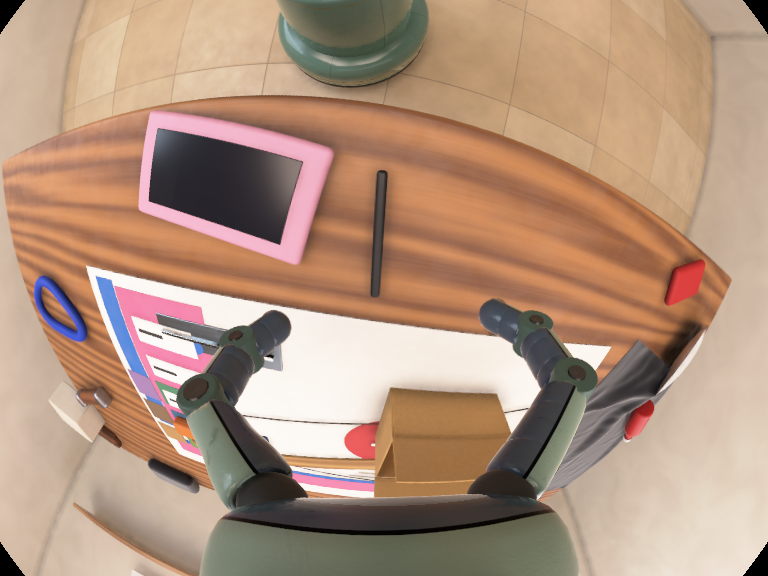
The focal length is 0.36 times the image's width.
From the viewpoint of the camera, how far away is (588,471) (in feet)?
4.682

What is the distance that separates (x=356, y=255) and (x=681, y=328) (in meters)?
0.746

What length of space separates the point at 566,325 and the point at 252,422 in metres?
0.575

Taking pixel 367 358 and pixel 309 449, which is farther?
pixel 309 449

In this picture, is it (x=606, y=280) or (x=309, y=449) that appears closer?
(x=606, y=280)

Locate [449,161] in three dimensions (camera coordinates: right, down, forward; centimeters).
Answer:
(6.4, -12.5, 24.9)

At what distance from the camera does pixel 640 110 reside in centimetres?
70.9

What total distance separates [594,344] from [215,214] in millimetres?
582

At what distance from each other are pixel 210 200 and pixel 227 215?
0.088 feet

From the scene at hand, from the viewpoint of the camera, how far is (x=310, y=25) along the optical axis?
401 millimetres

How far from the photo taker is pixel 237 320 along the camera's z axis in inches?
13.11

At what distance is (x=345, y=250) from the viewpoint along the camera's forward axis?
0.965 feet

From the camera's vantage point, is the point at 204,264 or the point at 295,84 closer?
the point at 204,264

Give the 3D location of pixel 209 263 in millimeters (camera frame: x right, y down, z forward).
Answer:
(-217, -31, 298)

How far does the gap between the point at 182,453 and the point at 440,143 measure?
3.273 feet

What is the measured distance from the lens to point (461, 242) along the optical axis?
290mm

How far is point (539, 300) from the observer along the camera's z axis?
32.8 centimetres

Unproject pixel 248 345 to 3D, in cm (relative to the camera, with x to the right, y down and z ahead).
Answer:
(-3.8, 1.6, 7.1)

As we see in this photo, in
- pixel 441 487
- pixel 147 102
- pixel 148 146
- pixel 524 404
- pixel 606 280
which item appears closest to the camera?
pixel 148 146

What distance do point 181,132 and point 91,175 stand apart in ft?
0.726

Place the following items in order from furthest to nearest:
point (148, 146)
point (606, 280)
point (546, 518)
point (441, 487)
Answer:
1. point (441, 487)
2. point (606, 280)
3. point (148, 146)
4. point (546, 518)

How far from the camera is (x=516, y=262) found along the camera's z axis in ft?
0.990

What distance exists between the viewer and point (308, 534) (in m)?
0.022
